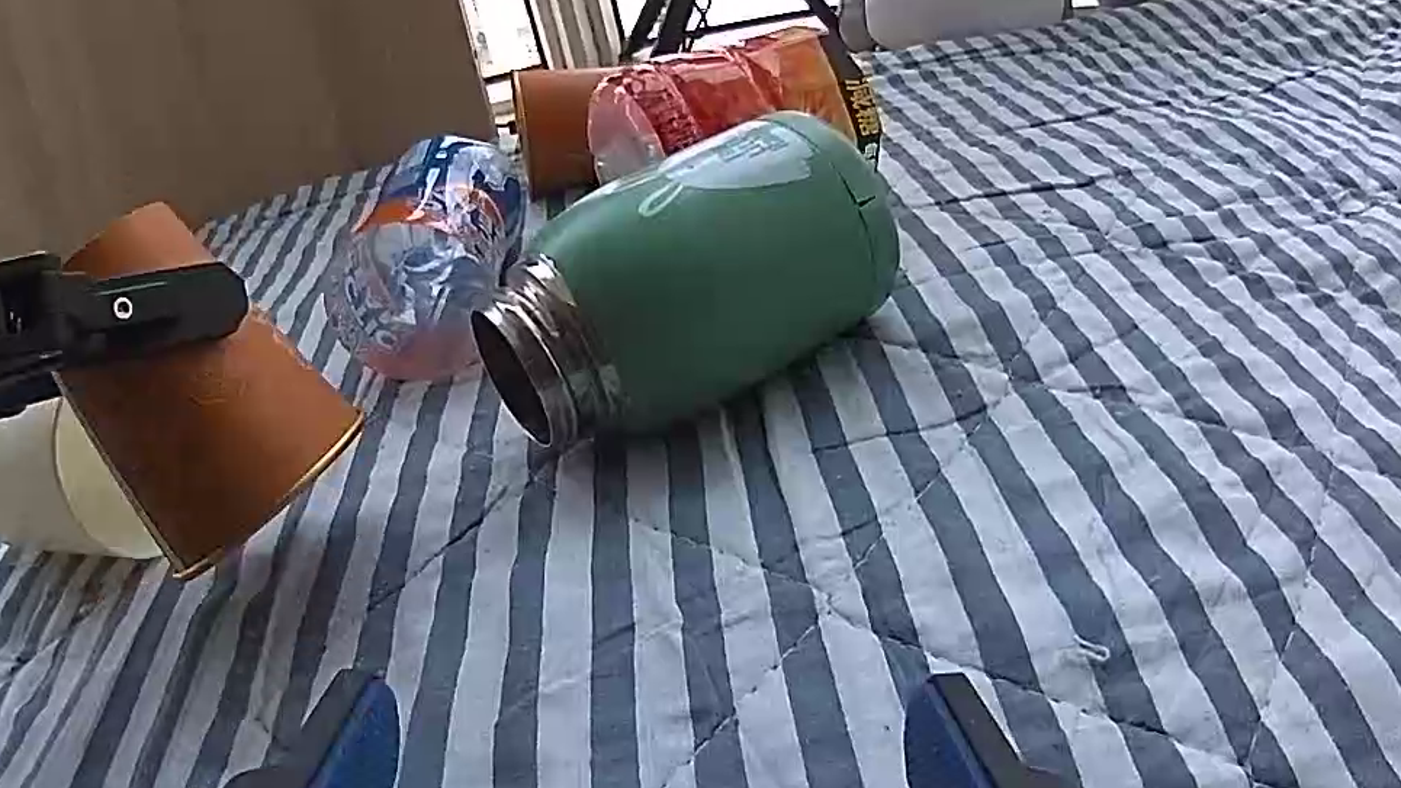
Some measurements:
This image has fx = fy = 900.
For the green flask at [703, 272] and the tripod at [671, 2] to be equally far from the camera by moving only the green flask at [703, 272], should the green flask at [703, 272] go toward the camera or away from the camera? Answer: away from the camera
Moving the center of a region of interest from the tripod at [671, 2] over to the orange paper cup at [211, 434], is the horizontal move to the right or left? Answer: left
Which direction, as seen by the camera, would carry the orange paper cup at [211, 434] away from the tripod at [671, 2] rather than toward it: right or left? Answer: left
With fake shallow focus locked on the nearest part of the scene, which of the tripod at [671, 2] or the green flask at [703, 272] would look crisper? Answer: the green flask
